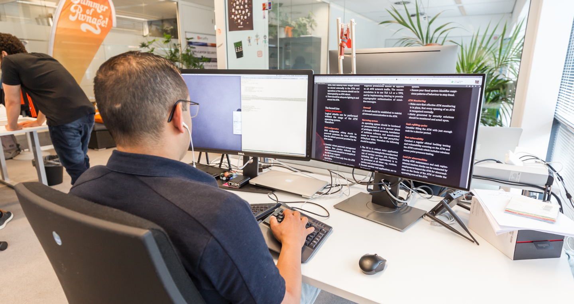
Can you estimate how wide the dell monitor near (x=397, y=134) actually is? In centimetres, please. 49.5 centimetres
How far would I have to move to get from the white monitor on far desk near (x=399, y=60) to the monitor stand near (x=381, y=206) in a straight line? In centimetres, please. 63.6 centimetres
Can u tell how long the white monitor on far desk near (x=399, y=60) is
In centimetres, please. 52.3 centimetres
